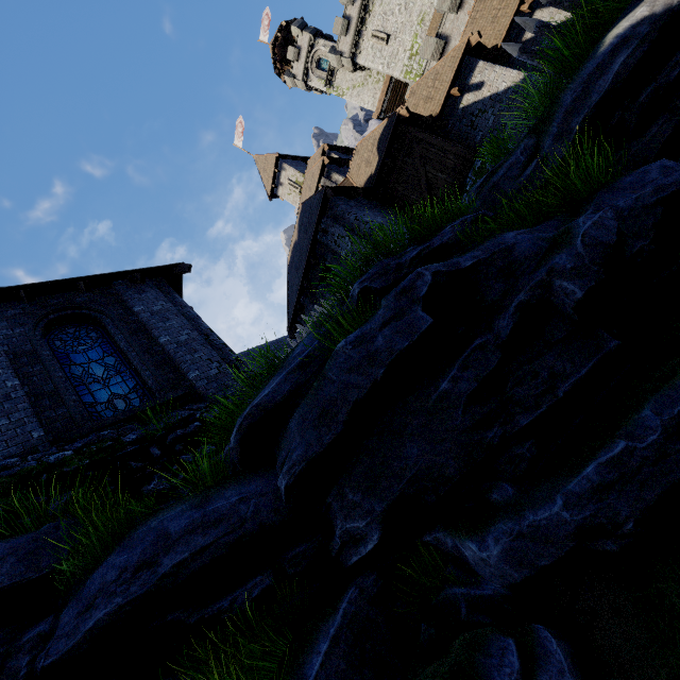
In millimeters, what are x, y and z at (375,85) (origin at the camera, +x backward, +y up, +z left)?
(-39938, 29891, -4181)

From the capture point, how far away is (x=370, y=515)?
3502 millimetres

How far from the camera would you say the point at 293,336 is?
54.6 ft

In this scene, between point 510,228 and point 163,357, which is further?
point 163,357

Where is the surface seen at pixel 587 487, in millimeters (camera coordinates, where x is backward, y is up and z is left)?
(-2975, -1287, -2161)

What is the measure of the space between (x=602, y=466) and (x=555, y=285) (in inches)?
72.2

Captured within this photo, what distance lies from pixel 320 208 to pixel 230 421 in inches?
396

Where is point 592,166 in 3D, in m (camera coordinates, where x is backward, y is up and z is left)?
(-4.59, 2.35, -3.41)

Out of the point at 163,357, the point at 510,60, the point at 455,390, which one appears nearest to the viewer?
the point at 455,390

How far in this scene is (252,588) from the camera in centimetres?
379

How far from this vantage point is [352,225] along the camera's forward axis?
13.1 metres

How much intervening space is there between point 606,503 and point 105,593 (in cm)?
501

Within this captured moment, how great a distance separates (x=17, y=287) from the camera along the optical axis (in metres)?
8.53

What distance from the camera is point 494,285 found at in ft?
12.7

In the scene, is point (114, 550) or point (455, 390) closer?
point (455, 390)

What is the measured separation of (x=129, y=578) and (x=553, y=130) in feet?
27.2

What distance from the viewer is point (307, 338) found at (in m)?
5.02

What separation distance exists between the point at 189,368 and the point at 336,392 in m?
6.13

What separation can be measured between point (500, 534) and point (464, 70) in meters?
17.7

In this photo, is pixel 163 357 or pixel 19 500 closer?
pixel 19 500

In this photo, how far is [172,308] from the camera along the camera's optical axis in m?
10.1

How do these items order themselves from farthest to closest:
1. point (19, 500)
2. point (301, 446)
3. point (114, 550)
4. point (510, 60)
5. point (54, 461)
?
point (510, 60), point (54, 461), point (19, 500), point (114, 550), point (301, 446)

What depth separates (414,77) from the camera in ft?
113
